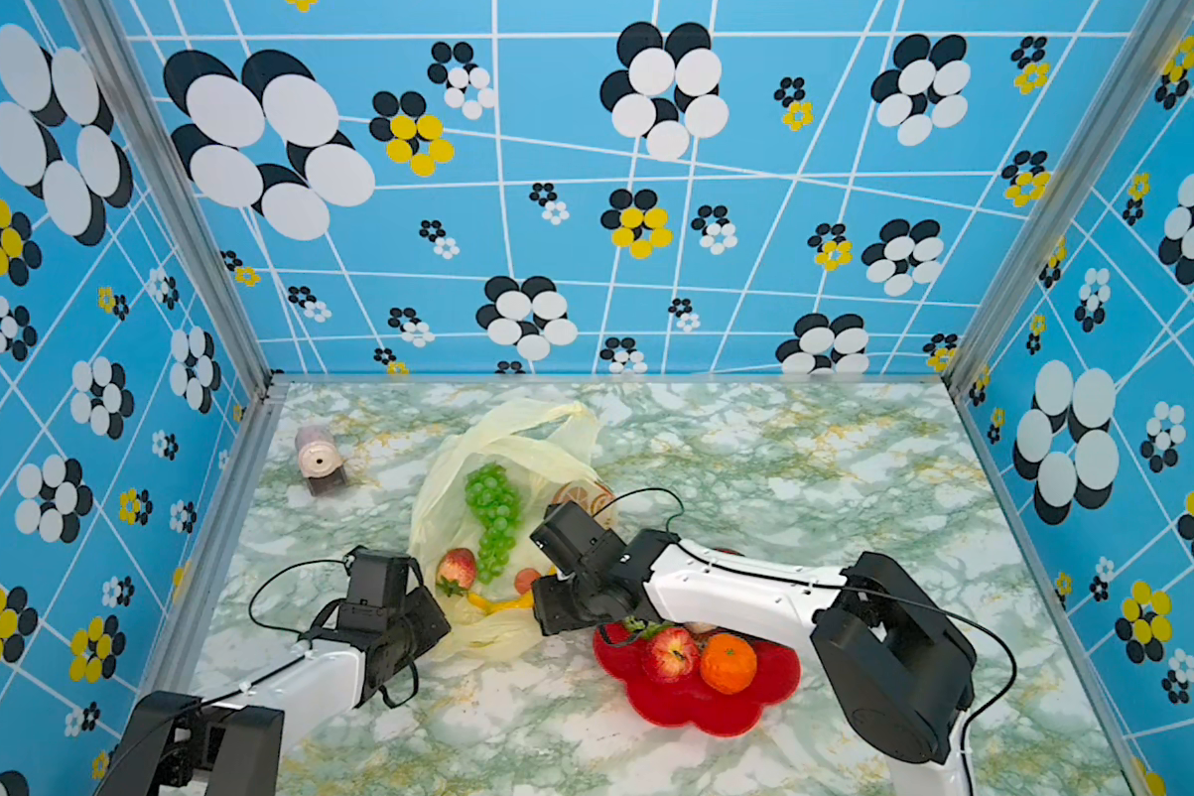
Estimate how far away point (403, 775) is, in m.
0.832
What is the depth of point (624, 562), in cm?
69.0
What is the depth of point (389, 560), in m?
0.741
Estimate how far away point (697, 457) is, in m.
1.126
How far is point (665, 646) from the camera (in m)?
0.862
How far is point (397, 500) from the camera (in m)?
1.076
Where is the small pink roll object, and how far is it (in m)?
(318, 452), 1.022 m
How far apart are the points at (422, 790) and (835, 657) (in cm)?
52.6
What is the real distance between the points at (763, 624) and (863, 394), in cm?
73.9
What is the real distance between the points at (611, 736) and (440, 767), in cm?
20.2
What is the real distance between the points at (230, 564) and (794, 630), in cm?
78.5
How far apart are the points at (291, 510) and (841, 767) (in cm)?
79.7
